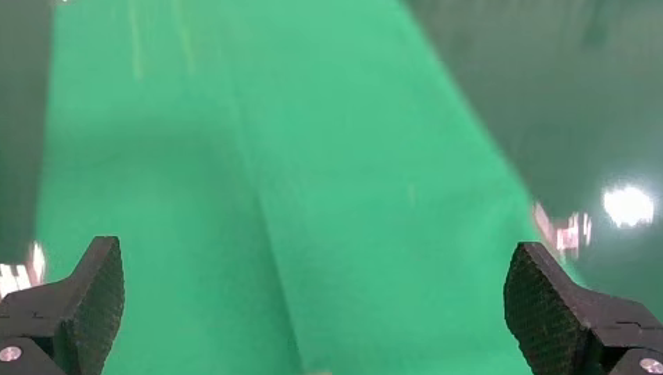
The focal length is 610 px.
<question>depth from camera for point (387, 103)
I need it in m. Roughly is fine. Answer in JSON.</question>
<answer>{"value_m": 0.80}</answer>
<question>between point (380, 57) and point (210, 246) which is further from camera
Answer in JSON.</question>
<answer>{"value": "point (380, 57)"}</answer>
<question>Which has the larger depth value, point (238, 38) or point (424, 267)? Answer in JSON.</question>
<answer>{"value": "point (238, 38)"}</answer>
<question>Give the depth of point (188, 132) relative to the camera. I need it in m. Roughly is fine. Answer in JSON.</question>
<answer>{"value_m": 0.76}</answer>
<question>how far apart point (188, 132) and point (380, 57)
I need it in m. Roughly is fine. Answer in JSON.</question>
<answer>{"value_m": 0.29}</answer>
